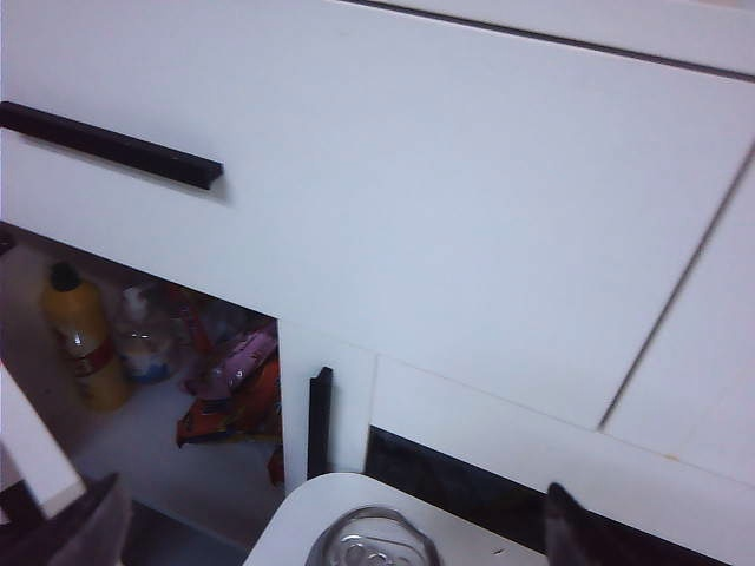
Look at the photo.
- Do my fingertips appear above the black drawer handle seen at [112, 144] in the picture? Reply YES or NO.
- NO
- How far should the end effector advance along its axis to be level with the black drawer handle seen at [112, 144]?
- 212 millimetres
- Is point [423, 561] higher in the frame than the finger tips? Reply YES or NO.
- NO
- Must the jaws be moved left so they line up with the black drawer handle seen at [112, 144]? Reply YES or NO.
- YES
